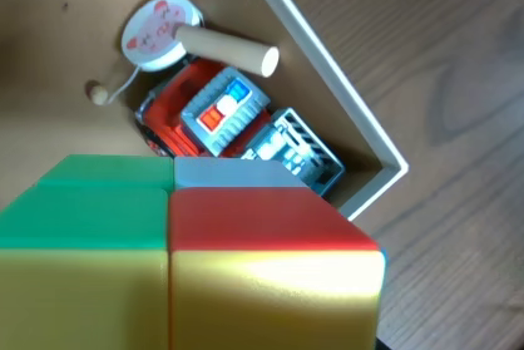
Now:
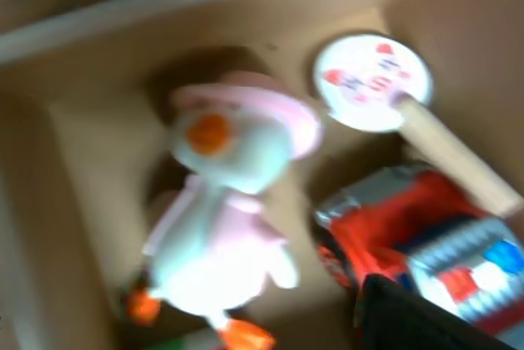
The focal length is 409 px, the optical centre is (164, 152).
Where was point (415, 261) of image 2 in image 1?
[184, 113]
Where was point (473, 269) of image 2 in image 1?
[217, 103]
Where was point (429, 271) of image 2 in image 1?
[193, 116]
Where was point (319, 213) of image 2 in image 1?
[137, 114]
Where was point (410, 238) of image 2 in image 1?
[187, 103]
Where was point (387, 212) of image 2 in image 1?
[171, 92]
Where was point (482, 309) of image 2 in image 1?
[233, 129]
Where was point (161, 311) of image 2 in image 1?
hidden
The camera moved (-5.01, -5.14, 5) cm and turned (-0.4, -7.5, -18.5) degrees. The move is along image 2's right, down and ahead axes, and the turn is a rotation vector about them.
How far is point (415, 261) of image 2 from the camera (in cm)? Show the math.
Match in image 1: (184, 113)
Lens distortion: small
Without the rotation = (184, 113) rotated by (0.4, 7.5, 18.5) degrees = (250, 127)
Parallax in x = 250 − 415 = -165 px
Pixels from centre = 250 − 164 = 86 px
Depth = (focal length × move right − pixels from centre × move ahead) ÷ parallax = (409 × (-5.01) − 86 × 5) ÷ (-165) = (-2049.09 − 430) ÷ (-165) = -2479.09 ÷ (-165) = 15.0 cm
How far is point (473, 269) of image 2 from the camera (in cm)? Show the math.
Match in image 1: (217, 103)
Lens distortion: small
Without the rotation = (217, 103) rotated by (0.4, 7.5, 18.5) degrees = (286, 127)
Parallax in x = 286 − 473 = -187 px
Pixels from centre = 286 − 164 = 122 px
Depth = (focal length × move right − pixels from centre × move ahead) ÷ parallax = (409 × (-5.01) − 122 × 5) ÷ (-187) = (-2049.09 − 610) ÷ (-187) = -2659.09 ÷ (-187) = 14.2 cm
